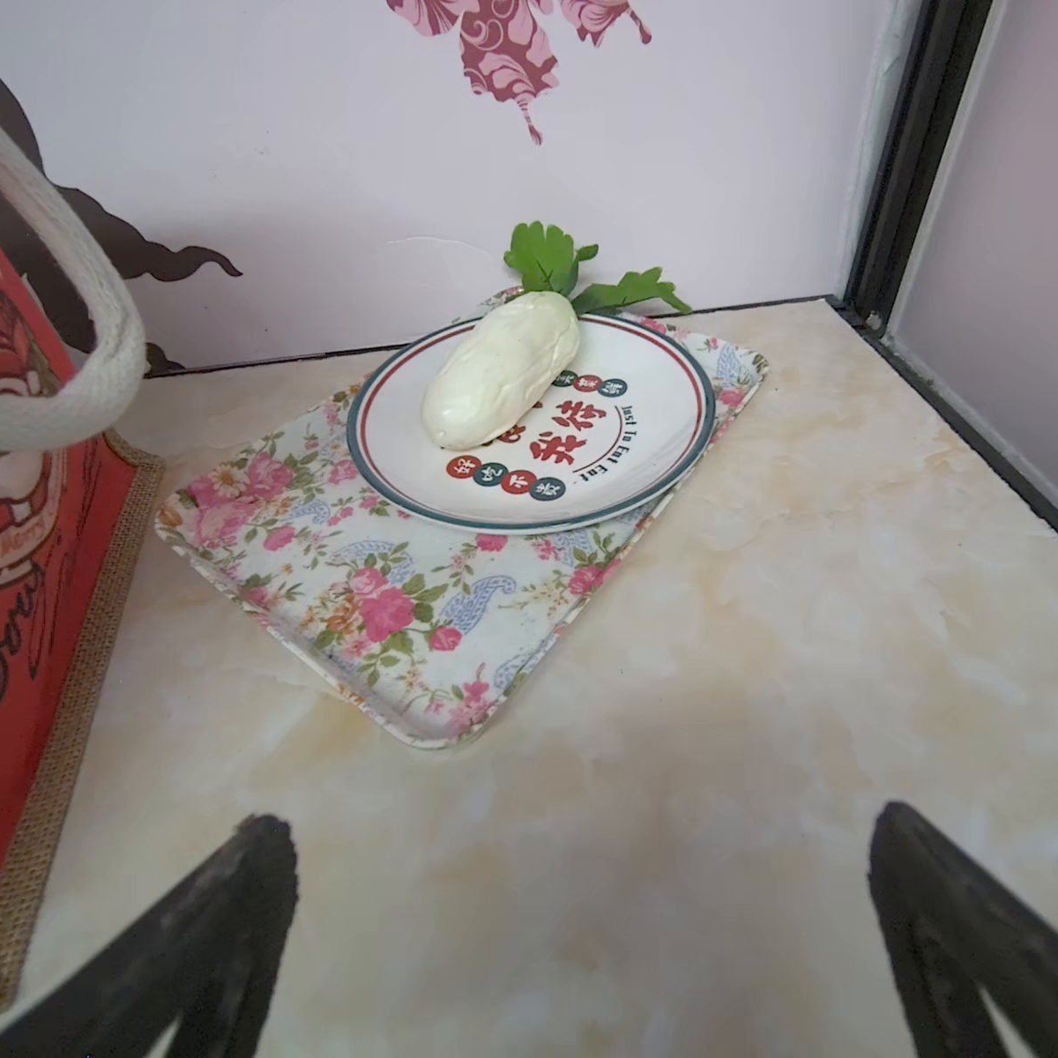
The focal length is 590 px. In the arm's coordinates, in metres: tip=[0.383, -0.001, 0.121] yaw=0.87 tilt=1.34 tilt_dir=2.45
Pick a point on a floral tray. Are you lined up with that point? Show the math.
Floral tray: pixel (423, 614)
Going straight down, the gripper lands at: (602, 1029)
Error right in the picture ≈ -0.076 m
Error up in the picture ≈ 0.132 m
Picture right, in the arm's axes = (cos(yaw), sin(yaw)) = (cos(0.87), sin(0.87)) = (0.645, 0.764)
Picture up, in the arm's axes = (-sin(yaw), cos(yaw)) = (-0.764, 0.645)
Move = error right * picture right + error up * picture up = -0.076 * (0.645, 0.764) + 0.132 * (-0.764, 0.645) = (-0.150, 0.027) m
Goal = tip + move = (0.383, -0.001) + (-0.150, 0.027) = (0.233, 0.026) m
Distance to move = sqrt((-0.150)^2 + 0.027^2) = 0.152 m
Lined up (within 0.02 m)? 0.152 >= 0.02, so no
